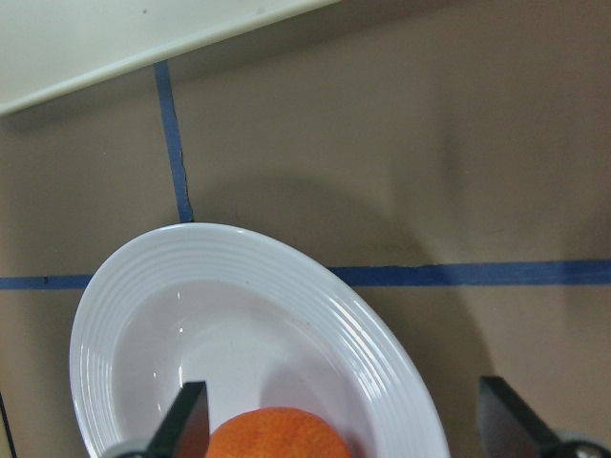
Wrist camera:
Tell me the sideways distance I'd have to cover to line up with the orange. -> I need to move sideways to line up with the orange, and the move is 28 mm left.
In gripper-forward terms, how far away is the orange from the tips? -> Ignoring sideways offset, the orange is ahead of the fingertips along the approach axis by 37 mm.
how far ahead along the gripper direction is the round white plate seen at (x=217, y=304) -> Along where the gripper points, the separation between its tips and the round white plate is 71 mm.
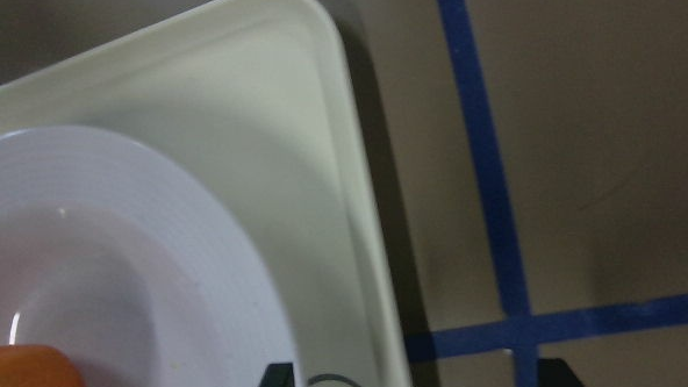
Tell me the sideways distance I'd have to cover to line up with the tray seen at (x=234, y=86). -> I need to move sideways to line up with the tray, and the move is 72 mm left.
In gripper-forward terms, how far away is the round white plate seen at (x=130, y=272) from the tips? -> Ignoring sideways offset, the round white plate is ahead of the fingertips along the approach axis by 73 mm.
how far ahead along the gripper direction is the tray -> Along where the gripper points, the separation between its tips and the tray is 81 mm.
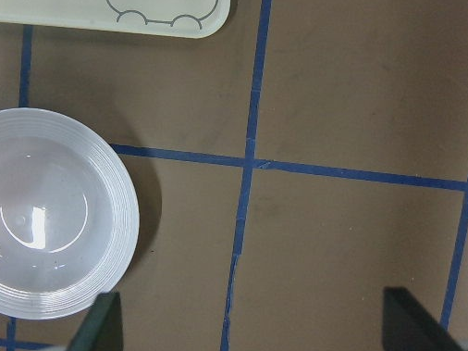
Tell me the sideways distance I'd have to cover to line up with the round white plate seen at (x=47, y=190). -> I need to move sideways to line up with the round white plate, and the move is 196 mm left.
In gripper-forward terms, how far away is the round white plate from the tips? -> Ignoring sideways offset, the round white plate is ahead of the fingertips along the approach axis by 303 mm.
